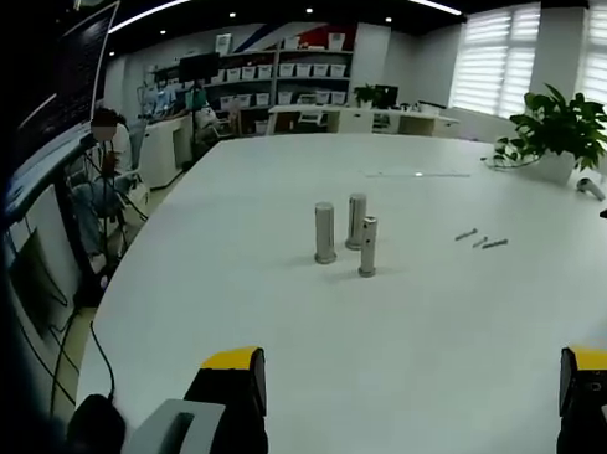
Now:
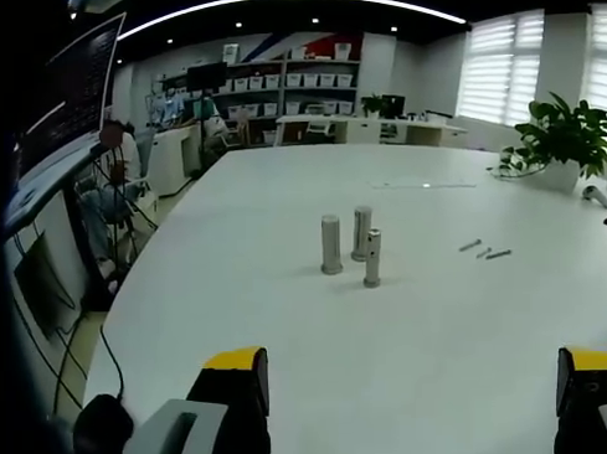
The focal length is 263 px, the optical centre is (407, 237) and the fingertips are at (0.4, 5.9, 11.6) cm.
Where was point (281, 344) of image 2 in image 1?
[275, 335]
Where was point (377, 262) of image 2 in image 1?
[373, 251]
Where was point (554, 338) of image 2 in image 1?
[549, 331]
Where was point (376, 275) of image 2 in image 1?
[372, 265]
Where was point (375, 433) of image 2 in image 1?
[372, 429]
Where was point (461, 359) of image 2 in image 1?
[457, 351]
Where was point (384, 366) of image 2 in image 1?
[380, 359]
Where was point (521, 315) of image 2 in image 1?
[518, 307]
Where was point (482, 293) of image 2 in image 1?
[478, 283]
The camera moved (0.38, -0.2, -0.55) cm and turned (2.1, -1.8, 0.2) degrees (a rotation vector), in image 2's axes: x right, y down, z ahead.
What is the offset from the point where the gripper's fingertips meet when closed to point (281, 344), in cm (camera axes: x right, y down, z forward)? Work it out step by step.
Same point in image 1: (275, 335)
Lens distortion: too large to triangulate
Depth by eye ≈ 19.1 cm
Right of the camera ≈ -10.7 cm
Down from the camera ≈ 9.0 cm
From the fingertips = (right, down, depth) - fingertips = (-10.7, 9.0, 19.1) - (0.4, 5.9, 11.6) = (-11.1, 3.1, 7.5) cm
Between the fingers? no
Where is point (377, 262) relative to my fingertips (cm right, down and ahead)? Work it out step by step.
Same point in image 1: (373, 251)
Lens distortion: small
With the camera's turn undone = (373, 251) rotated by (-2.1, 1.8, -0.2) degrees = (381, 261)
Shift in x = 381 - 377 = 4 px, too small to triangulate
Depth by eye ≈ 27.0 cm
Right of the camera = (x - centre x) * depth / focal length = (377 - 407) * 27.0 / 263 = -3.1 cm
Down from the camera = (y - centre y) * depth / focal length = (262 - 237) * 27.0 / 263 = 2.6 cm
From the fingertips = (right, down, depth) - fingertips = (-3.1, 2.6, 27.0) - (0.4, 5.9, 11.6) = (-3.5, -3.3, 15.4) cm
Between the fingers? no
